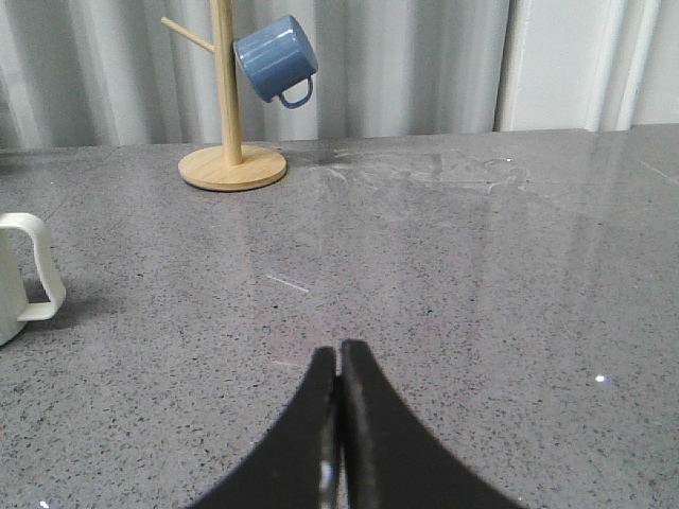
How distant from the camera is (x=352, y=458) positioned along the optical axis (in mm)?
89

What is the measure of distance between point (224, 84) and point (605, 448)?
485 mm

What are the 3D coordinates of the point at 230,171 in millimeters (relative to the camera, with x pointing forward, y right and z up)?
(595, -130, 83)

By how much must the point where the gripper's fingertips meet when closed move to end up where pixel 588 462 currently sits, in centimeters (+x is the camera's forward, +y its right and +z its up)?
(13.8, 11.8, -7.5)

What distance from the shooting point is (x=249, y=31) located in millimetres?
708

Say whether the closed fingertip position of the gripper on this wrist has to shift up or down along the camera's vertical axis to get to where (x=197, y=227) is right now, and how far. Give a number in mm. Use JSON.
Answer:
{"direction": "up", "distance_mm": 47}

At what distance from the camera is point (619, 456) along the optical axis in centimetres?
25.9

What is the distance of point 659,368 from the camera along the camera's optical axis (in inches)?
12.35

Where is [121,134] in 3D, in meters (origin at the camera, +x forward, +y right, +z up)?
(0.742, -0.316, 0.155)

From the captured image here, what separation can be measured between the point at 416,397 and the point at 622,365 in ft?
0.426

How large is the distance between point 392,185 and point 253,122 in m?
0.274

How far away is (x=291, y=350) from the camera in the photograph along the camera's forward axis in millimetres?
334

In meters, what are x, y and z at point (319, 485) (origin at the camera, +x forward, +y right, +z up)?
(0.066, -0.003, -0.030)

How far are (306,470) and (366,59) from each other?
727 mm

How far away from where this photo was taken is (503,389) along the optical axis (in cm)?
30.1

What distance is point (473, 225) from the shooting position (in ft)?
1.618

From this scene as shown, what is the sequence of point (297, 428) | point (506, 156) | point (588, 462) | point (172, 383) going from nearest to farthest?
point (297, 428) < point (588, 462) < point (172, 383) < point (506, 156)

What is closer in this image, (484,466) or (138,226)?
(484,466)

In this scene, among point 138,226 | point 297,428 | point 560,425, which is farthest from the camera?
point 138,226

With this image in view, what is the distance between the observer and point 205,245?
0.466 metres

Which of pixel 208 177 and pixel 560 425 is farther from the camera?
pixel 208 177

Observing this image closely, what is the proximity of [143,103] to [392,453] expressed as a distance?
2.463ft

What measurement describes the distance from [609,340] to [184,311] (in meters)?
0.290

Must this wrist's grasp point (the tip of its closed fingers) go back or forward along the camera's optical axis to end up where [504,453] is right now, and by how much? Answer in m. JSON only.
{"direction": "forward", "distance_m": 0.145}

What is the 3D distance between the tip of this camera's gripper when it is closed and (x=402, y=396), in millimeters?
191

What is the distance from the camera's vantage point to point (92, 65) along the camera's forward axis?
0.705 meters

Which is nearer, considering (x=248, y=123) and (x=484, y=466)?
(x=484, y=466)
